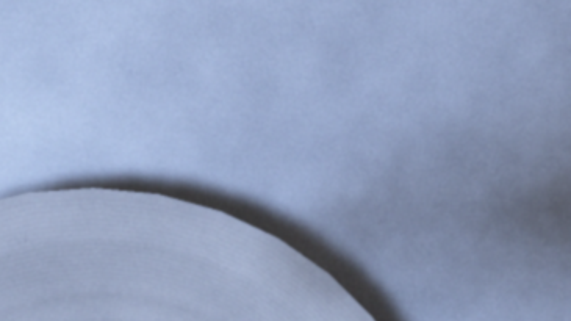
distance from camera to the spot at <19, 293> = 233 mm.
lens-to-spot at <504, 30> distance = 239 mm.
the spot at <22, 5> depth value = 230 mm.
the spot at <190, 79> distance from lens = 236 mm.
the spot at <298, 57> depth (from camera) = 237 mm.
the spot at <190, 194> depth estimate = 241 mm.
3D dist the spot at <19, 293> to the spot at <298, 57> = 131 mm.
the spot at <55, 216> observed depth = 224 mm.
